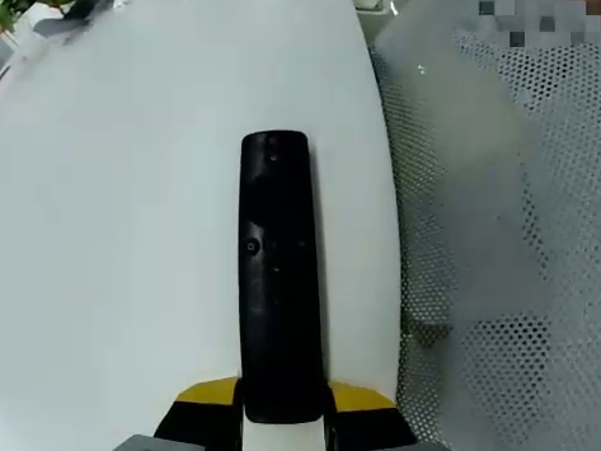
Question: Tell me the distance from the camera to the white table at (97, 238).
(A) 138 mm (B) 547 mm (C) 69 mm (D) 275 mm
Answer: A

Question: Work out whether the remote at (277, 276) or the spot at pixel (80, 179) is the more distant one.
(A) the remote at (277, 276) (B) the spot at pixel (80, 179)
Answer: B

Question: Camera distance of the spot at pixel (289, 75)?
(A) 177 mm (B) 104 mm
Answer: A

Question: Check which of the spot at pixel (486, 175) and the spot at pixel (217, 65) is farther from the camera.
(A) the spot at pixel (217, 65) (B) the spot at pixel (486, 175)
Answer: A

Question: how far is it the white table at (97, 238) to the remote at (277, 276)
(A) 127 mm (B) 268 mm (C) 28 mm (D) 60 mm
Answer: A

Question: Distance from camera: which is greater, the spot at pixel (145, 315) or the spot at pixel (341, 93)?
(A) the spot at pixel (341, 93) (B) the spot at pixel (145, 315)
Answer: A

